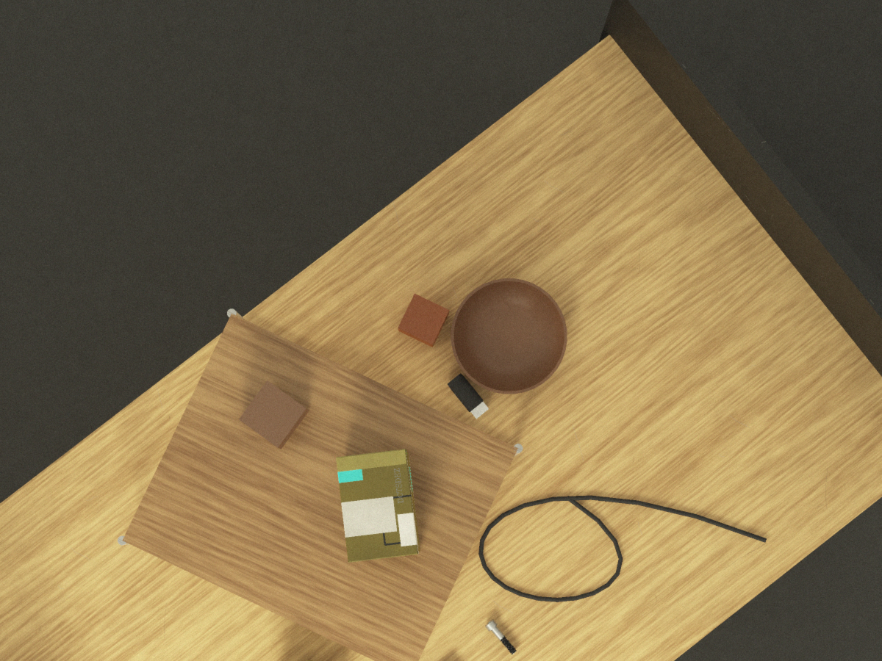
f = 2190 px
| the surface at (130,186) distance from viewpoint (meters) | 3.01 |
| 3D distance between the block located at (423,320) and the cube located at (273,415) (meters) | 0.27 |
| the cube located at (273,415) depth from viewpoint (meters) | 2.08 |
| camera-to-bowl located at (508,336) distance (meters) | 2.33 |
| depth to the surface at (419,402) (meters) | 2.13 |
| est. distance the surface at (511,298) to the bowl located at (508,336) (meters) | 0.04 |
